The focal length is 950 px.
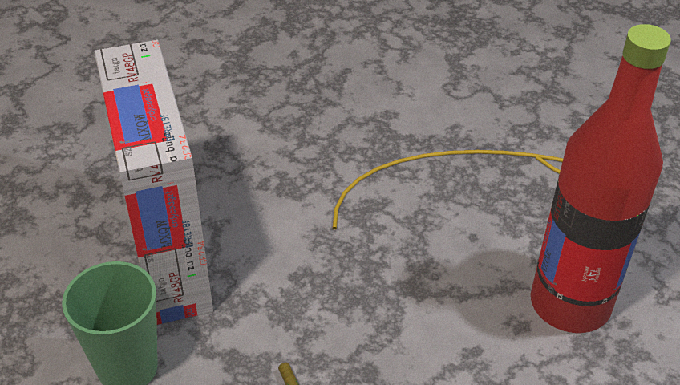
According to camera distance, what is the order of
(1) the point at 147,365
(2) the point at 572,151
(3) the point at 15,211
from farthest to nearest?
(3) the point at 15,211, (1) the point at 147,365, (2) the point at 572,151

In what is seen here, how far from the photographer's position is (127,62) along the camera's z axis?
0.819 meters

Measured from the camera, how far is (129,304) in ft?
2.669

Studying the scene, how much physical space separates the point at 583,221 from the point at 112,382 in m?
0.413

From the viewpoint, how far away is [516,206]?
97.4 cm

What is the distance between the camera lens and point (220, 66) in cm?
113.2

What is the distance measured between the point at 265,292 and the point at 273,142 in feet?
0.685

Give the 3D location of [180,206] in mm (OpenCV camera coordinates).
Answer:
(-129, 11, 768)

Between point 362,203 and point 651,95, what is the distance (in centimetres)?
35.4

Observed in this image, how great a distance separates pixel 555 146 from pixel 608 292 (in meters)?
0.253

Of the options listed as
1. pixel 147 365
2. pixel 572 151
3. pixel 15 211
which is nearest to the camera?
pixel 572 151

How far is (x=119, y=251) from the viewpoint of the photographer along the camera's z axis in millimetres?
926

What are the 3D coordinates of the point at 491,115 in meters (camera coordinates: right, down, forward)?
(0.171, -0.088, 1.075)

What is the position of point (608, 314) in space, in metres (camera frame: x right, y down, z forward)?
(0.243, 0.110, 0.859)

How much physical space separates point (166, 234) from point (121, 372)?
0.120 metres

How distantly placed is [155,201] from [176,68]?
405 mm

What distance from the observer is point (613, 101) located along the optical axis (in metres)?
0.711

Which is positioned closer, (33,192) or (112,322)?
(112,322)

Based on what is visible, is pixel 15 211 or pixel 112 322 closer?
pixel 112 322

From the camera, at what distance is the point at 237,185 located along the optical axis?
0.991 meters

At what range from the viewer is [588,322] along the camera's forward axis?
852 millimetres

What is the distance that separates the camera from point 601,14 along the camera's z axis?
47.85 inches
